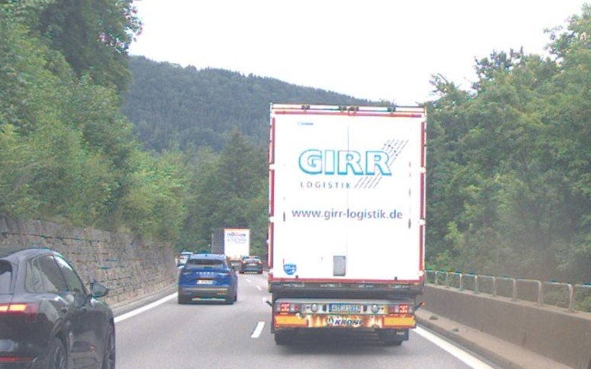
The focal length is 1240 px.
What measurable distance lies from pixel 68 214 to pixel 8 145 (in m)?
6.71

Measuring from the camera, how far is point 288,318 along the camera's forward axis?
19764mm

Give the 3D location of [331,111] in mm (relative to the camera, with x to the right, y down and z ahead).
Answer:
(567, -1085, 19704)

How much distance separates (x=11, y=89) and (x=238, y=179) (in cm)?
1315

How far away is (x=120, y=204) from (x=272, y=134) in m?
25.5

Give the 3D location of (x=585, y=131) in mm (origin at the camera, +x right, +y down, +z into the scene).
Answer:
(9358, -1666, 39693)

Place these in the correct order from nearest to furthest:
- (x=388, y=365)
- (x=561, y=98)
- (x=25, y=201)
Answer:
(x=388, y=365) < (x=25, y=201) < (x=561, y=98)

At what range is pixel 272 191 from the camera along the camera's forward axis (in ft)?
63.0

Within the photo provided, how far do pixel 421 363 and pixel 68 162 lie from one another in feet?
49.0

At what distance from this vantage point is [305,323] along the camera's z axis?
19.8 meters

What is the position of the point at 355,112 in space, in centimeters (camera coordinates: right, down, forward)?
(96, -108, 1971)

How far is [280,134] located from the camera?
64.0 feet

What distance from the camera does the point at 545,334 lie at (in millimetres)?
19265

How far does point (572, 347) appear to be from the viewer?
17.1m

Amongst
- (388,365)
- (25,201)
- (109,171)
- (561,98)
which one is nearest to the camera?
(388,365)

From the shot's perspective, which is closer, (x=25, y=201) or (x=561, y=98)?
(x=25, y=201)

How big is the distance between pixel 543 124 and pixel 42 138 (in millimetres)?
18218

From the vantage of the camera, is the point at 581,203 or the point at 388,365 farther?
the point at 581,203

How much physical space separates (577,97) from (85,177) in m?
15.0

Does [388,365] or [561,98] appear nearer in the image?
[388,365]

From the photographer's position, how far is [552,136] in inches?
1592

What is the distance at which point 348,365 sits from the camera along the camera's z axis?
18853 mm

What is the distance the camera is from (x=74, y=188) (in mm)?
33788
